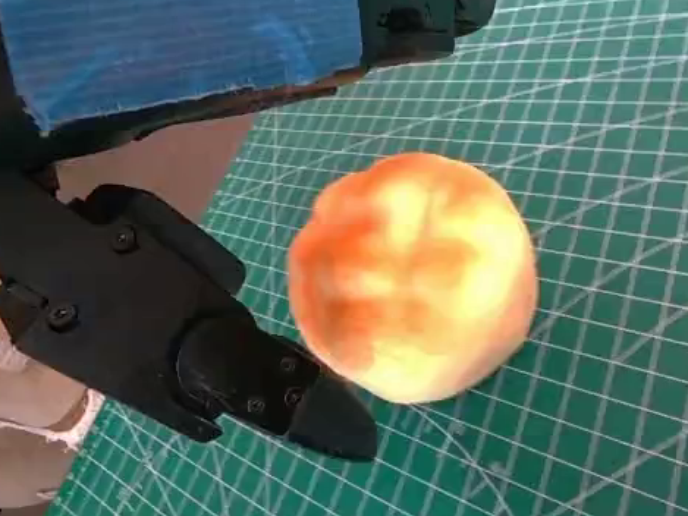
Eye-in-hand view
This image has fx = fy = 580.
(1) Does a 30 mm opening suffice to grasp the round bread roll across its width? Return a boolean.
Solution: false
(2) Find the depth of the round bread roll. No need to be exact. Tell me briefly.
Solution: Estimated at 154 mm.
